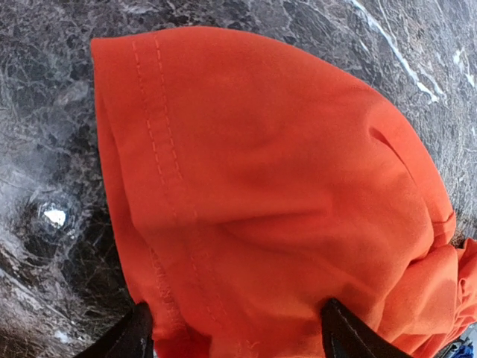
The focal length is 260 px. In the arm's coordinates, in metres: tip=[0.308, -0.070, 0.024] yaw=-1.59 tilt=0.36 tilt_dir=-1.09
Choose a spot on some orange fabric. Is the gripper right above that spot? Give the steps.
Orange fabric: at (272, 189)
Spot straight below the gripper: (238, 315)
Gap right in the image ≈ 0.012 m
Gap up in the image ≈ 0.052 m
Image right, in the arm's axes = (cos(yaw), sin(yaw)) = (cos(-1.59), sin(-1.59)) = (-0.019, -1.000)
Image up, in the arm's axes = (-sin(yaw), cos(yaw)) = (1.000, -0.019)
Move = gap right * image right + gap up * image up = 0.012 * (-0.019, -1.000) + 0.052 * (1.000, -0.019) = (0.052, -0.013) m
Target = tip + move = (0.308, -0.070) + (0.052, -0.013) = (0.360, -0.083) m
Distance to move = sqrt(0.052^2 + (-0.013)^2) = 0.054 m
Lined up (within 0.02 m)? 0.054 >= 0.02, so no
